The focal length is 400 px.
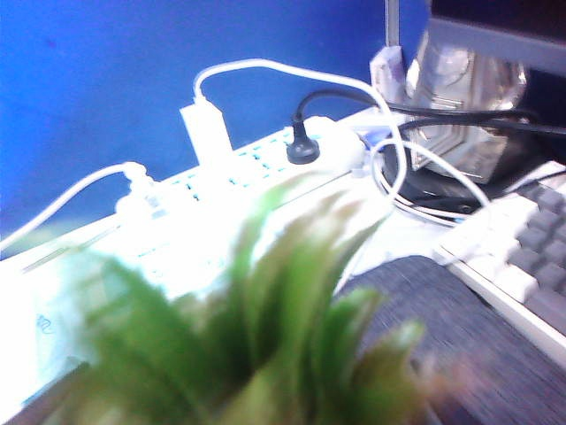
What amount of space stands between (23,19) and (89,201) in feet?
0.641

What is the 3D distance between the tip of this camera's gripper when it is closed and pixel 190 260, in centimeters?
24.6

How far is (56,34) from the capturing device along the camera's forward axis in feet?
1.230

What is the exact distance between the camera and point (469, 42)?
25.3 centimetres

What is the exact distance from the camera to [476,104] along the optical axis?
32.7 centimetres

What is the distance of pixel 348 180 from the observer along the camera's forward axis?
1.525ft

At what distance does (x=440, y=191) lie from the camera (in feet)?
1.232

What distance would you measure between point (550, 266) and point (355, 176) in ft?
0.749

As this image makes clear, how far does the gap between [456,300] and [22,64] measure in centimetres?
42.7

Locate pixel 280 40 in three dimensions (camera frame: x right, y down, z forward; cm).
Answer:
(-0.9, -20.6, 48.6)

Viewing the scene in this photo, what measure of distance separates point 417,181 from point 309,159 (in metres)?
0.121

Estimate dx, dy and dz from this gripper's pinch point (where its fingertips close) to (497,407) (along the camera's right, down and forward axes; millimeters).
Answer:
(130, 76, 137)

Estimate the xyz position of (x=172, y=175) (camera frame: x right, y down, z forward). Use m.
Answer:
(-0.144, -0.044, 0.504)

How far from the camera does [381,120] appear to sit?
1.772ft

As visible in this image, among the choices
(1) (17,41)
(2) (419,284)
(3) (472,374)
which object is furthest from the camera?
(1) (17,41)

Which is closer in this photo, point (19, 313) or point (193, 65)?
point (19, 313)

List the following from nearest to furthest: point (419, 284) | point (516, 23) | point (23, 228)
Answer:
point (516, 23) < point (419, 284) < point (23, 228)

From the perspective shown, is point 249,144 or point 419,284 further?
point 249,144

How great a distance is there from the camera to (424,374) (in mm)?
255

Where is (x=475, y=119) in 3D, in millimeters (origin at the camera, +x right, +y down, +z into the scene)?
(149, -73, 322)

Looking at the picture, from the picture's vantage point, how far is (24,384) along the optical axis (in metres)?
0.319

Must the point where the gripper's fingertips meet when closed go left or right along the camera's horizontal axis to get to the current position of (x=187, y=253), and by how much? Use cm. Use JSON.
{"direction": "left", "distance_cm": 7.6}

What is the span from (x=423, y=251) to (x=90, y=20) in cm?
37.2

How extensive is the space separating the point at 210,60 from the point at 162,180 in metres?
0.155

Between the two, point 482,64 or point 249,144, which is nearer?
point 482,64

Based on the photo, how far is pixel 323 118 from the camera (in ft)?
1.737

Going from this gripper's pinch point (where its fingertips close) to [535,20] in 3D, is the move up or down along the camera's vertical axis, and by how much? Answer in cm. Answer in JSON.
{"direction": "up", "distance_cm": 13.7}
